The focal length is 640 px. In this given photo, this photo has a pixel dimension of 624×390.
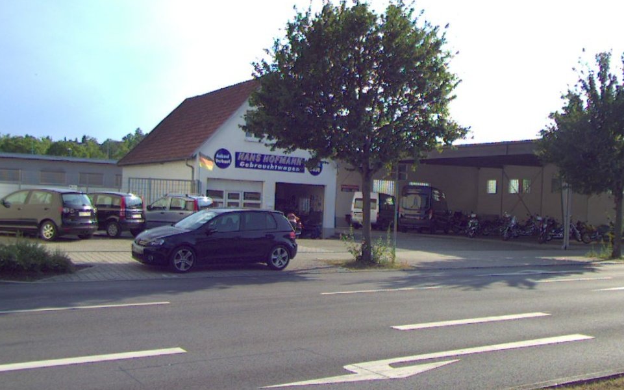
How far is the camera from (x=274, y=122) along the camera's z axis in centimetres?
1671

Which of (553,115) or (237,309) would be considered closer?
(237,309)

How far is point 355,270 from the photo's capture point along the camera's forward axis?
621 inches

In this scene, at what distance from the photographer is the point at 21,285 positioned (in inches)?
455

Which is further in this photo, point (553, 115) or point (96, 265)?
point (553, 115)

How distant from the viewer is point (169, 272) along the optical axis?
1406 cm

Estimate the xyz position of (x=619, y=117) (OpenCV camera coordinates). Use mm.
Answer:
(11124, -2702, 23404)

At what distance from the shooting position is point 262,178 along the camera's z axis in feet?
104

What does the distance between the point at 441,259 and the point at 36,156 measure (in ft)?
131

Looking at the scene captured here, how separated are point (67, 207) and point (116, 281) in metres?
7.95

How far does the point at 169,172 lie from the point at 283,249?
16913 mm

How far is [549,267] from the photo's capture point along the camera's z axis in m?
18.0

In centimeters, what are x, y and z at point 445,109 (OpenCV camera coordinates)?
(406, -251, 1961)

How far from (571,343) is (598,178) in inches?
766

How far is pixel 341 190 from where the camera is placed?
4668cm

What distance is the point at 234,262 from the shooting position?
1618 centimetres

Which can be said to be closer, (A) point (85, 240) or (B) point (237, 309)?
(B) point (237, 309)

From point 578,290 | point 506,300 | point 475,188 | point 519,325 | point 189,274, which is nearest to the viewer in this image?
point 519,325

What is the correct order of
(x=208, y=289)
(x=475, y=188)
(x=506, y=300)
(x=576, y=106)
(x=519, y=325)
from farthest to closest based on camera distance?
(x=475, y=188)
(x=576, y=106)
(x=208, y=289)
(x=506, y=300)
(x=519, y=325)

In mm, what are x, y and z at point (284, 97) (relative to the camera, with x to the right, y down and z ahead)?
(-717, -2352, 16144)

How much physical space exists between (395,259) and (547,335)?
10662mm

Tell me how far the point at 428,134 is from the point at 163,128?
66.7ft

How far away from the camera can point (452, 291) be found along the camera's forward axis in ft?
40.0
